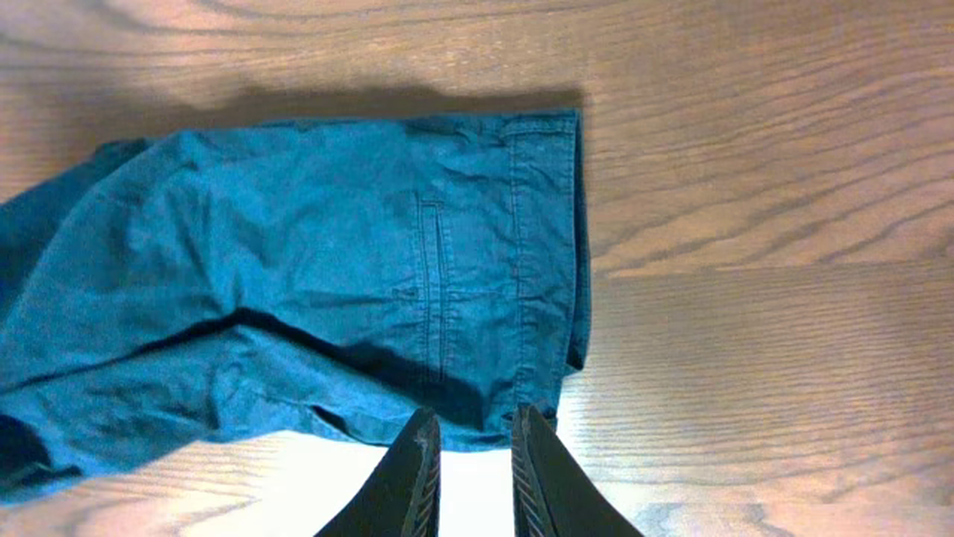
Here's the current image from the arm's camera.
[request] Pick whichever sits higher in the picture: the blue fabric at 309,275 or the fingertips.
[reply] The blue fabric at 309,275
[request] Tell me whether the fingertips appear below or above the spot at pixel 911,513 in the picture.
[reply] Above
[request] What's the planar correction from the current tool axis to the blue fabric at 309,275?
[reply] Left 12.4 cm, then down 8.5 cm
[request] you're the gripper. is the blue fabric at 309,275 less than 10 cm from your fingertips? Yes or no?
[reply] No
